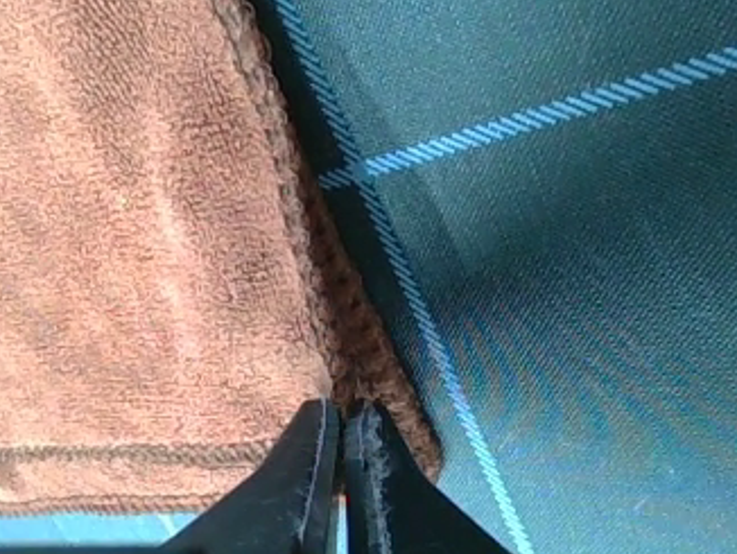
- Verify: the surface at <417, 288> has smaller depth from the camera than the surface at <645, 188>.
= no
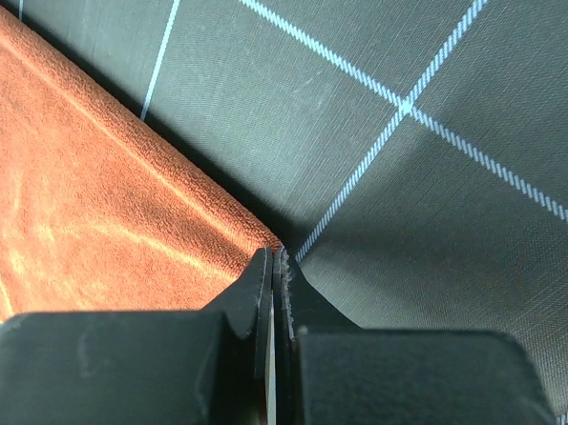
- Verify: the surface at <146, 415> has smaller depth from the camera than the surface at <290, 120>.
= yes
